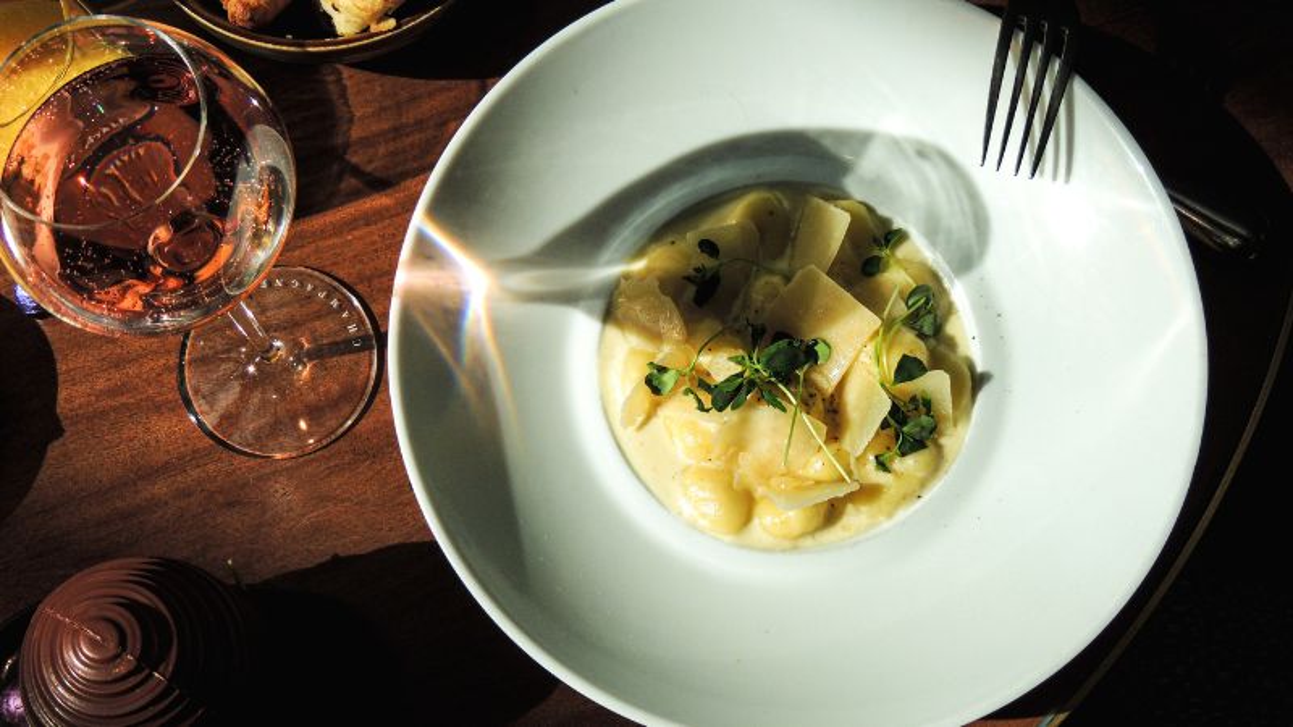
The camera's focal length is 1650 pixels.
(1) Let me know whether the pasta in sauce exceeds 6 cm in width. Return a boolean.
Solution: true
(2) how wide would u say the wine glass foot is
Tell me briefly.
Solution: It's about 7.2 cm across.
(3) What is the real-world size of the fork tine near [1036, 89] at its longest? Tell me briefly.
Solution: That's around 4.8 cm.
